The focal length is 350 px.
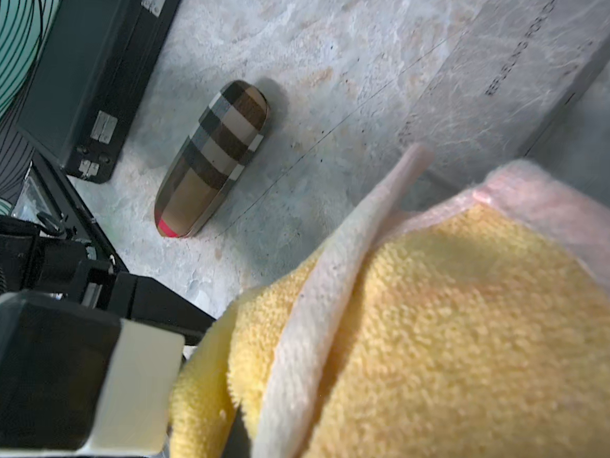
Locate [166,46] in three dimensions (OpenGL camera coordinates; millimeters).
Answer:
(-187, 229, -451)

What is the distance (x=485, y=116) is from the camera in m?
0.208

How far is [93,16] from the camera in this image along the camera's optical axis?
0.425 metres

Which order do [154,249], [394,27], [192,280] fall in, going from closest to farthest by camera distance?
[394,27], [192,280], [154,249]

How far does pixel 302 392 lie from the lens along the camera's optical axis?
7.4cm

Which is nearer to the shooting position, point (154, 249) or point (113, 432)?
point (113, 432)

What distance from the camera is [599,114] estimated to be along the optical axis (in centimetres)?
21.4

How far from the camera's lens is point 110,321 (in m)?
0.092

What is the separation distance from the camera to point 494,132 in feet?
0.674

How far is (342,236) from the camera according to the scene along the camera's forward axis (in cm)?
9.0

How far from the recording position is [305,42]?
332mm

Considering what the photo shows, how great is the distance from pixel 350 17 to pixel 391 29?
0.146 ft

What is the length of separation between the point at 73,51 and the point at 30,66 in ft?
0.603

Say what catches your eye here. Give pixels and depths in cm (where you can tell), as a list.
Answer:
- cloth (470, 368)
- plaid case (211, 162): 31.4 cm

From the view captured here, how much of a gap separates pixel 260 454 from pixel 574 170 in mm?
229

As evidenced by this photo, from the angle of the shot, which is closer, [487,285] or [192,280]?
[487,285]

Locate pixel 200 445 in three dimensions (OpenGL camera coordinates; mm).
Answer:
(-26, -49, -84)
